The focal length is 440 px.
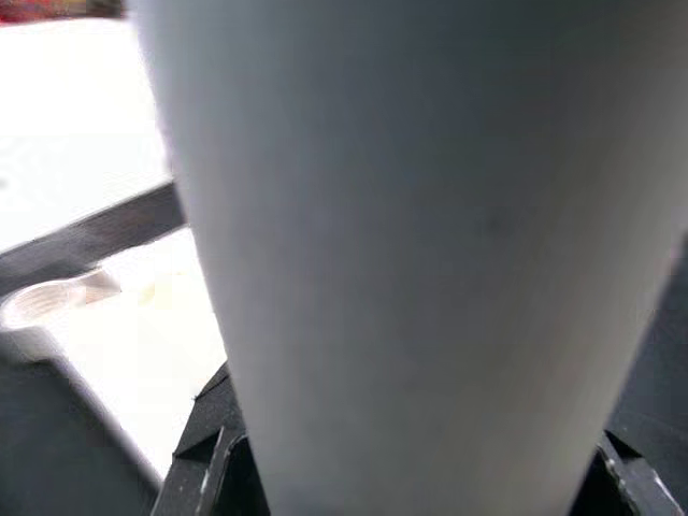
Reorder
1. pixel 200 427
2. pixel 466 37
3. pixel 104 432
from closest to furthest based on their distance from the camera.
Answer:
pixel 466 37
pixel 200 427
pixel 104 432

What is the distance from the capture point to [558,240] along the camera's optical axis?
48 mm

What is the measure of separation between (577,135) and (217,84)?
0.133 feet

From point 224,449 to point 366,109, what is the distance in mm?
51

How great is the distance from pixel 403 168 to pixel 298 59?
17 millimetres

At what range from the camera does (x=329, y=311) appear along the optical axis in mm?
52

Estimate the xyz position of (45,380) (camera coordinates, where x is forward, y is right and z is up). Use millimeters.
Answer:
(317, -215, -90)

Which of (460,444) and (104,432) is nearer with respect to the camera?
(460,444)

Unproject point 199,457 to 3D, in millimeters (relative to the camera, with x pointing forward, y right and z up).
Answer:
(65, -21, -30)

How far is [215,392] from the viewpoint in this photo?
0.249 feet

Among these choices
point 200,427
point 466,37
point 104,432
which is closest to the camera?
point 466,37

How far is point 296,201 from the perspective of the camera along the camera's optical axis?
5.1cm

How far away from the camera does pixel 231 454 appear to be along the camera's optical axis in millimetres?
64

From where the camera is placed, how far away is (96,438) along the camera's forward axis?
27.6cm

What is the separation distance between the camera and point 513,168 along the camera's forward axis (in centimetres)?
4.6

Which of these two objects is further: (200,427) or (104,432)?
(104,432)

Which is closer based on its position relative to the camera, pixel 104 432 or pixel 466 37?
pixel 466 37

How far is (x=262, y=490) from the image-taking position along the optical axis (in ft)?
0.215

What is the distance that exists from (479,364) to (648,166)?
1.15 inches

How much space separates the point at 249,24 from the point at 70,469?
30.1 centimetres

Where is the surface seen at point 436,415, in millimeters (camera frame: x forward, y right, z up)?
(54, 12, -20)

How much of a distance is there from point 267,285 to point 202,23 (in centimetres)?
3.1

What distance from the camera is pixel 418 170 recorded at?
0.047 m
